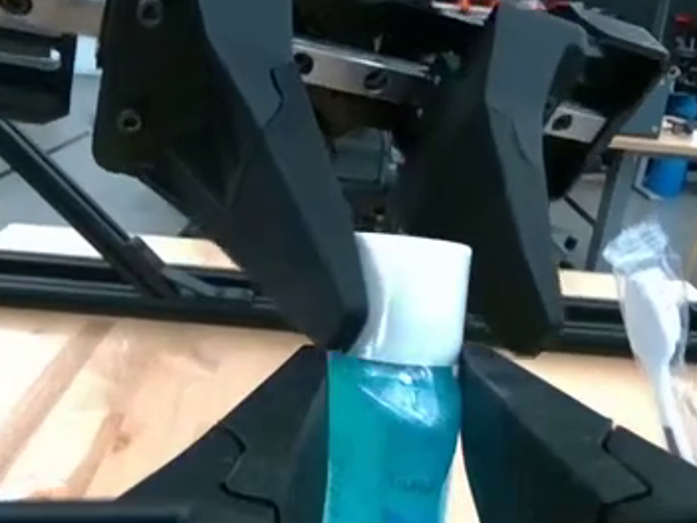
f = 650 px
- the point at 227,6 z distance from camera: 0.11 m
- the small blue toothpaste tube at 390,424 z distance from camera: 0.10 m
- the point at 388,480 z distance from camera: 0.10 m
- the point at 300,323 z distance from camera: 0.10 m
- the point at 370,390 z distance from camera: 0.10 m
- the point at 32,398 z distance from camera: 0.41 m
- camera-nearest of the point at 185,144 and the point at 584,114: the point at 185,144
